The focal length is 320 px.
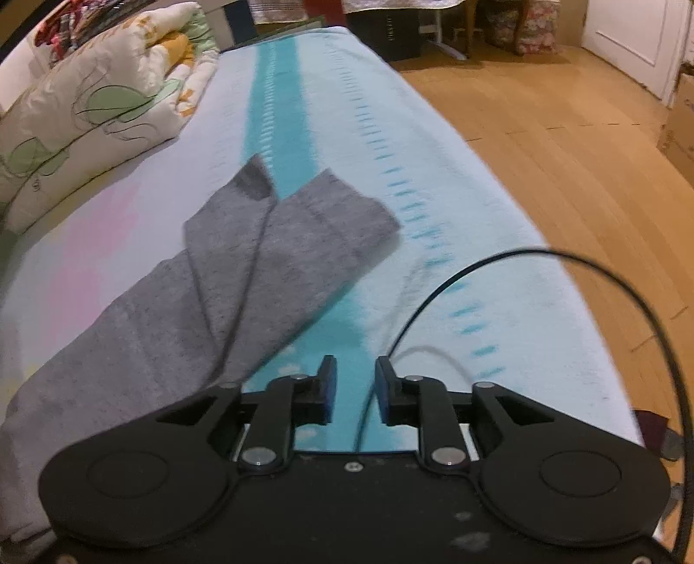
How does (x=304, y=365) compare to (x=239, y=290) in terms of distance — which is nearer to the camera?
(x=304, y=365)

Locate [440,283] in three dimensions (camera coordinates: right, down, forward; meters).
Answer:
(0.069, -0.007, 0.258)

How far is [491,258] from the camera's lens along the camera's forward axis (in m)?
0.263

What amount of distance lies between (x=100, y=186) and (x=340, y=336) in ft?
1.985

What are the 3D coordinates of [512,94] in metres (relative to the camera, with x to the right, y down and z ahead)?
(0.640, -0.810, 1.035)

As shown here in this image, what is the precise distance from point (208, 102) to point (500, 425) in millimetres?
737

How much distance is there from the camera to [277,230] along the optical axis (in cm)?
30.3

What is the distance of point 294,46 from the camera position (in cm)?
64.4

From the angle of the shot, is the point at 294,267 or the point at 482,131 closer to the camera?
the point at 294,267

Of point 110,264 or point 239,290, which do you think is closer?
point 239,290

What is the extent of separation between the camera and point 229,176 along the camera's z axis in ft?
1.277

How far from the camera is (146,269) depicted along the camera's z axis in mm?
322

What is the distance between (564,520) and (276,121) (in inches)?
21.19

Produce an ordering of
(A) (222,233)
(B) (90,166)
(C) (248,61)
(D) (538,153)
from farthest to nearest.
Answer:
(D) (538,153) → (C) (248,61) → (B) (90,166) → (A) (222,233)

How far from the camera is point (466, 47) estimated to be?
122.2 centimetres

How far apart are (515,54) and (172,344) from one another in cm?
200.1

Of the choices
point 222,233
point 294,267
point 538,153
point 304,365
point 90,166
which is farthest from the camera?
point 538,153

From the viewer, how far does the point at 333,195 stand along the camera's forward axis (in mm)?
311

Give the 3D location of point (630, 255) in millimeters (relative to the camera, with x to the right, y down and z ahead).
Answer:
(719, -95, 616)

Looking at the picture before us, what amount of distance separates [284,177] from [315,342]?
22.0 cm

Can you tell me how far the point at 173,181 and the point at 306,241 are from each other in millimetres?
292

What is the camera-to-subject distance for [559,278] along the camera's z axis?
0.245 metres

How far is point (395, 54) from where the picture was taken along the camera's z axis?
124.3cm
